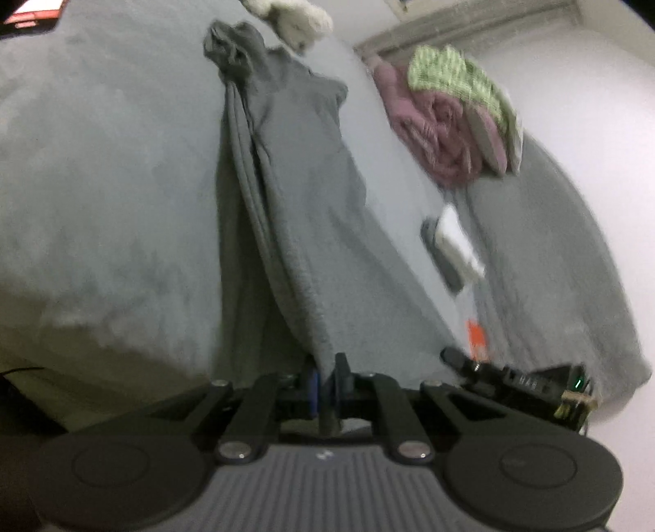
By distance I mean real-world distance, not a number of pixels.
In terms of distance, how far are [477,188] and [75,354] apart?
1.513 metres

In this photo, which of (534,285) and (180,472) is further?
(534,285)

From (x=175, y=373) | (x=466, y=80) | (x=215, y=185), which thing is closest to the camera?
(x=175, y=373)

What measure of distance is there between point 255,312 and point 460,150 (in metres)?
1.291

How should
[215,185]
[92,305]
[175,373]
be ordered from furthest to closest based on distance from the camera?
1. [215,185]
2. [175,373]
3. [92,305]

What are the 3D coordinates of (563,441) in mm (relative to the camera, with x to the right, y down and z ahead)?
(55, 35, 47)

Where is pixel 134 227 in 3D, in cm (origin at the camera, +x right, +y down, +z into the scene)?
(-11.8, -3.8, 16.1)

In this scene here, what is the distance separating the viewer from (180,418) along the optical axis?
0.246 feet

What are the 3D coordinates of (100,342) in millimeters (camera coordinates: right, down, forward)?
(-115, 28, 125)

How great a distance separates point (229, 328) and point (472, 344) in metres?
0.774

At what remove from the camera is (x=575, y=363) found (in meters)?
0.747

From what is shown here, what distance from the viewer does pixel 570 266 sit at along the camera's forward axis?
900 mm

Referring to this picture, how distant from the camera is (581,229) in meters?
0.923

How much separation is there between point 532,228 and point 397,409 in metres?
1.322

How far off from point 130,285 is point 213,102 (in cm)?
21.9

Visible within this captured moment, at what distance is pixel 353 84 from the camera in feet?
2.780

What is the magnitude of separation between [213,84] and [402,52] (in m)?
2.506

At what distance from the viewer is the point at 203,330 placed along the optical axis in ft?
0.599

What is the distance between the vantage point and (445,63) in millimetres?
1047

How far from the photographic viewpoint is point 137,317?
0.486ft

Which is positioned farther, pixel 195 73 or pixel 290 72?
pixel 290 72

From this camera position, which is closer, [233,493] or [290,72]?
[233,493]

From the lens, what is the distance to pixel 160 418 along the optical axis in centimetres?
7.1
